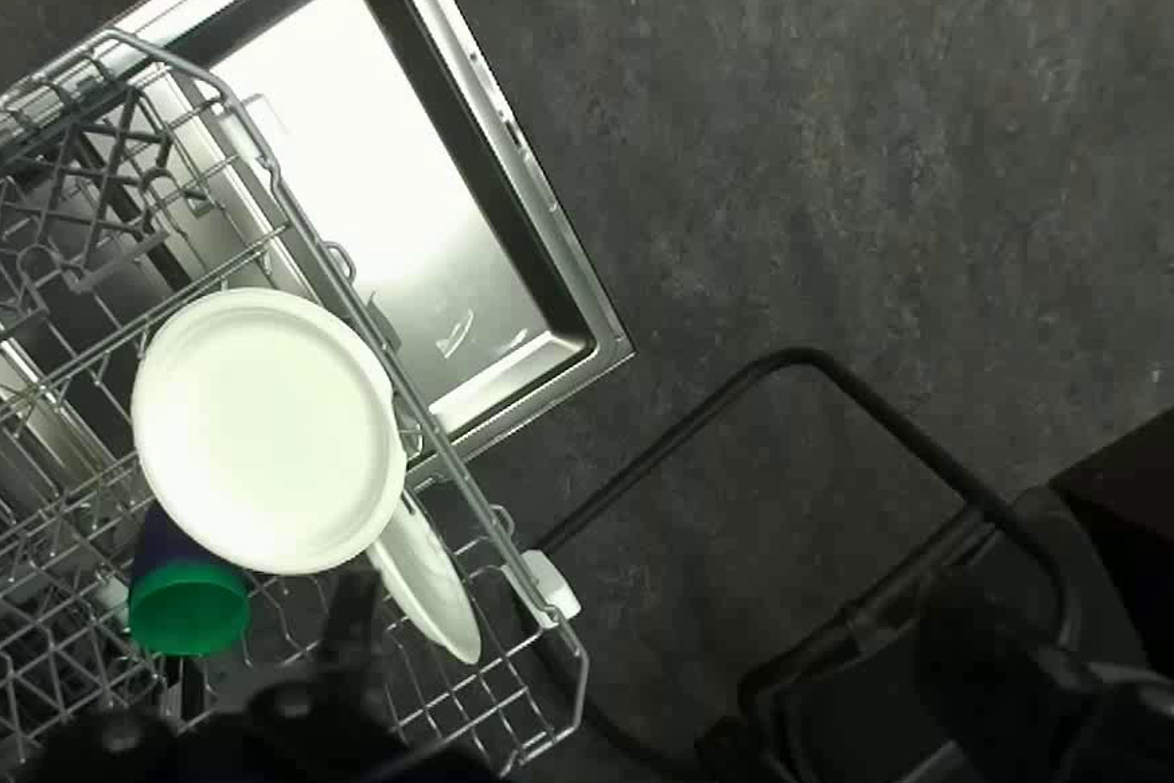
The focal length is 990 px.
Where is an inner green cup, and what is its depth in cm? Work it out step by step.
Location: (192, 595)
Endpoints: (129, 607), (248, 607)
Apparent size = 248 − 129 = 119 px
Physical size ≈ 7.6 cm
Distance from the camera = focal length × physical size ÷ apparent size = 990 × 7.6 ÷ 119 = 63.2 cm
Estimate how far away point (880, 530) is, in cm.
160.8
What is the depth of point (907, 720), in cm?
108.0
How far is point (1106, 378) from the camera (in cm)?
159.3
